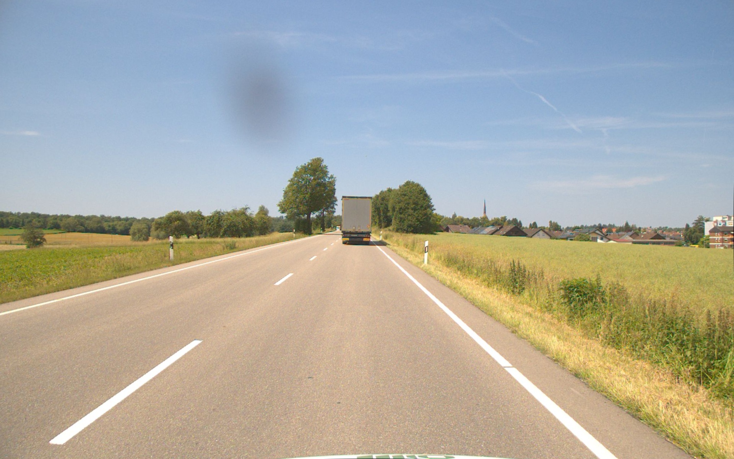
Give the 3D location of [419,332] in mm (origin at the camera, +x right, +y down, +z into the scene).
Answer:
(691, 1504, 9082)

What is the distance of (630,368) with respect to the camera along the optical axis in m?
7.29

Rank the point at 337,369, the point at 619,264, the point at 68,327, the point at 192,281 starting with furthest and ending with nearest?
the point at 619,264 → the point at 192,281 → the point at 68,327 → the point at 337,369

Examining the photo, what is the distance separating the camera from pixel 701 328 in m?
8.18

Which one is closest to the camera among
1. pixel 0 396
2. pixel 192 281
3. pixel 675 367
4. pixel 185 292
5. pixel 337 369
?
pixel 0 396

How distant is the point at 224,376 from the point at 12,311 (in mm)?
6514

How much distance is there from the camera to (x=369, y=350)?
25.5ft

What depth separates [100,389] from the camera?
19.1 ft

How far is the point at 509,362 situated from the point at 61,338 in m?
5.96

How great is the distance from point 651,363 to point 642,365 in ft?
0.69

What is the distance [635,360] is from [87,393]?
698 cm

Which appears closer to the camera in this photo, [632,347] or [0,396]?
[0,396]

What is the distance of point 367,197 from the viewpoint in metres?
51.7

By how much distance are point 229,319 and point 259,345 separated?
2.28 m

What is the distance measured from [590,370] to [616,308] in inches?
195

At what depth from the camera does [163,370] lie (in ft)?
21.5

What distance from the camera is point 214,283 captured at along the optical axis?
16.6 m

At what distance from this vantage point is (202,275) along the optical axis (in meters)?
18.8

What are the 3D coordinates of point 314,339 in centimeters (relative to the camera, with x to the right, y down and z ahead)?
(-81, 150, 855)

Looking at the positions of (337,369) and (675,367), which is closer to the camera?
(337,369)

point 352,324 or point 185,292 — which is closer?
point 352,324

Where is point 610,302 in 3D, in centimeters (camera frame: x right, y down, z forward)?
(433, 133, 1124)

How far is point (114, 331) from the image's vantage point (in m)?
9.01
